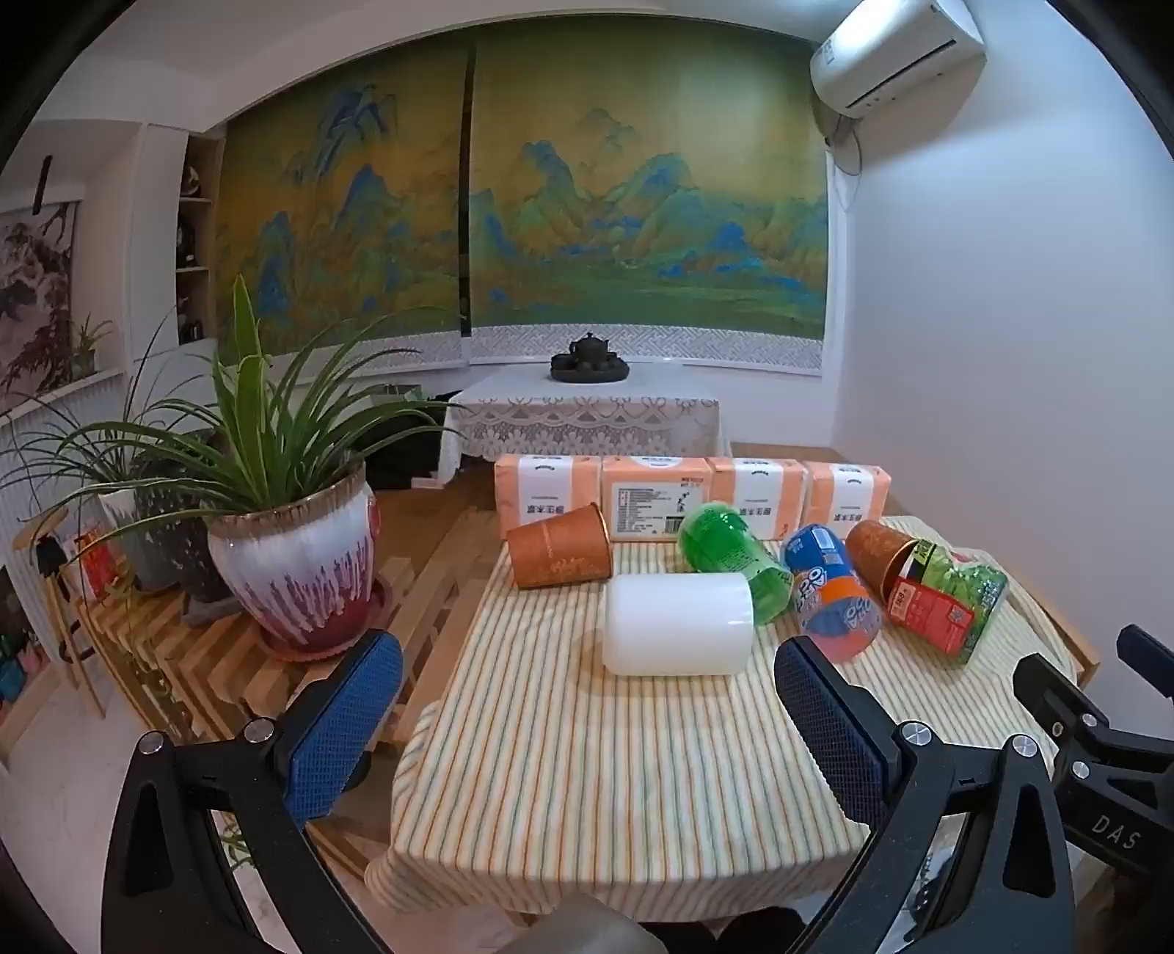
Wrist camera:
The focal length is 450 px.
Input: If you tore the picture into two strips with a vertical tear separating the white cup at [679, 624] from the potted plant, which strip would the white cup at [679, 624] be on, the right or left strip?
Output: right
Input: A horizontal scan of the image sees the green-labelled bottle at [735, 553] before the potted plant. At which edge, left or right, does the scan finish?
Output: left
